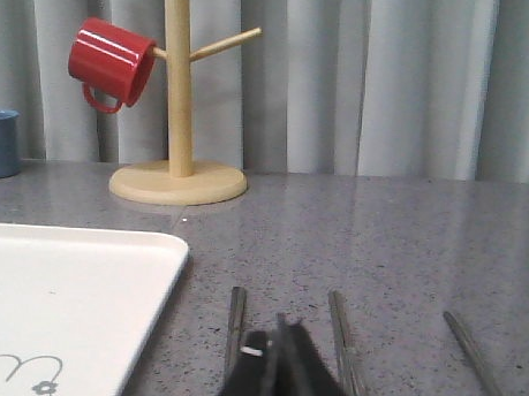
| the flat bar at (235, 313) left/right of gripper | left |
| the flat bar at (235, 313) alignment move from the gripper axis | 2.5 cm left, 11.3 cm down |
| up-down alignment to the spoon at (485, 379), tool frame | 11.5 cm down |
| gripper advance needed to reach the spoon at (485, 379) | 15.5 cm |
